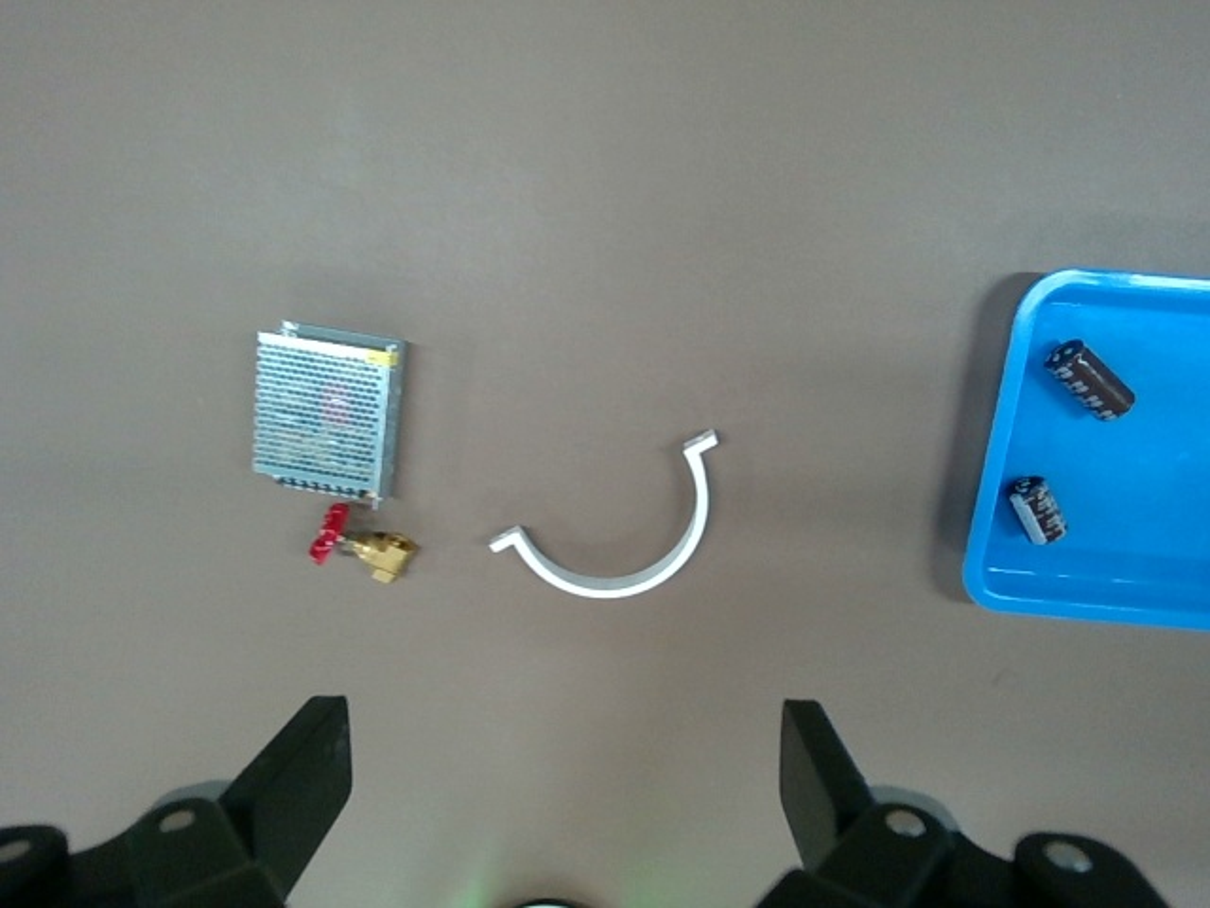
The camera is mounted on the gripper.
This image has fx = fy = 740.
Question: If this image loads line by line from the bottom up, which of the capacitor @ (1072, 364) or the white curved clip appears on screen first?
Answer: the white curved clip

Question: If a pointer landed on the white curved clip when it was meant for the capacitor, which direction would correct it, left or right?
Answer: right

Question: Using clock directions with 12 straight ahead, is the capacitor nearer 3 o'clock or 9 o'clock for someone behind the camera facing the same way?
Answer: 3 o'clock

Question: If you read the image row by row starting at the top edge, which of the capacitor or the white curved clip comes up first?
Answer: the capacitor

